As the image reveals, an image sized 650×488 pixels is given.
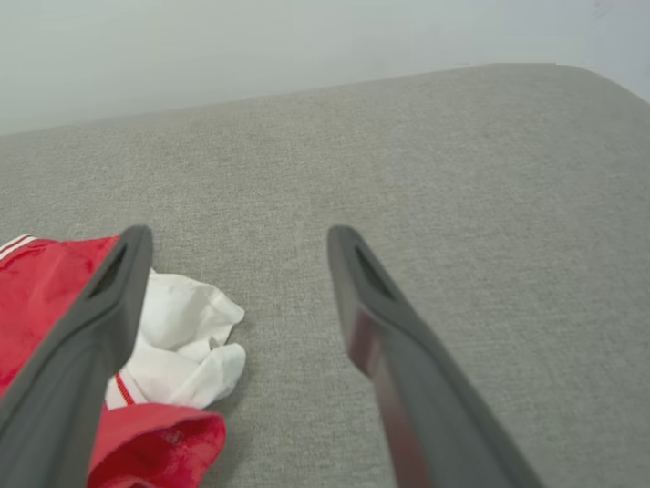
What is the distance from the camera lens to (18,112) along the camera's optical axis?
1.852 feet

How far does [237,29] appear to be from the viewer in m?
0.545

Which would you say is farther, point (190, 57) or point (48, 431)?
point (190, 57)

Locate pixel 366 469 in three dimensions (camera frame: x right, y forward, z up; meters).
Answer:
(0.017, 0.204, -0.097)

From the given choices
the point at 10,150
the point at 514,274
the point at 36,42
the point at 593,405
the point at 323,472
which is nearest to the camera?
the point at 323,472

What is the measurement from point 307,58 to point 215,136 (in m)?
0.265

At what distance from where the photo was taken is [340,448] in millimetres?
209

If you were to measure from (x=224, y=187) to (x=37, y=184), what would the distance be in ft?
0.563

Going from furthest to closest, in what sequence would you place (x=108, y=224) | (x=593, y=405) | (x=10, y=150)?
(x=10, y=150), (x=108, y=224), (x=593, y=405)

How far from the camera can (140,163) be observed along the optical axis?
35.8 centimetres

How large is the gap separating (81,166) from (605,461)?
1.290 feet

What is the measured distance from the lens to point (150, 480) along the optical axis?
16.3 cm

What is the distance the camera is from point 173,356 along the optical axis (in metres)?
0.196

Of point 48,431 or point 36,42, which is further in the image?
point 36,42

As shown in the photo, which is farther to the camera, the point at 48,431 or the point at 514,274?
the point at 514,274

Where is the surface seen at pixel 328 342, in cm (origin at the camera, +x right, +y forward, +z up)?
(0.1, 24.0, -5.1)

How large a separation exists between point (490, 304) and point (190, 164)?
0.236 metres

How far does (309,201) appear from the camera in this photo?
31.4 cm

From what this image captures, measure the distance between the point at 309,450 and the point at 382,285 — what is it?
0.143 m

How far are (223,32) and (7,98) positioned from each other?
32.8 centimetres

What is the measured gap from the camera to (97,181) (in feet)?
1.121

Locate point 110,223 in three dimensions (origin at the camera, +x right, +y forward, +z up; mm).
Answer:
(-155, 302, 14)

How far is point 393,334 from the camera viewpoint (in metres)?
0.083
